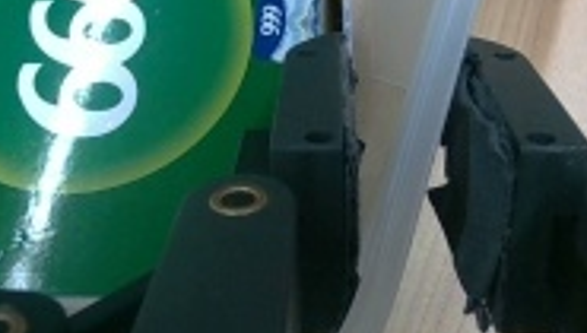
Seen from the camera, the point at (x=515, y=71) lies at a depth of 9 centimetres.
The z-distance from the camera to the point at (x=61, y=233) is 11 centimetres.
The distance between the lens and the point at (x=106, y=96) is 11 centimetres.
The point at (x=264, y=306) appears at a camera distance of 6 centimetres.
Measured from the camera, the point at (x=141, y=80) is 11 centimetres away.
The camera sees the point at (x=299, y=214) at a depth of 8 centimetres.
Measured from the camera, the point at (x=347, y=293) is 8 centimetres away.
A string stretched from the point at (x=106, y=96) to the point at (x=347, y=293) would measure 5 centimetres.
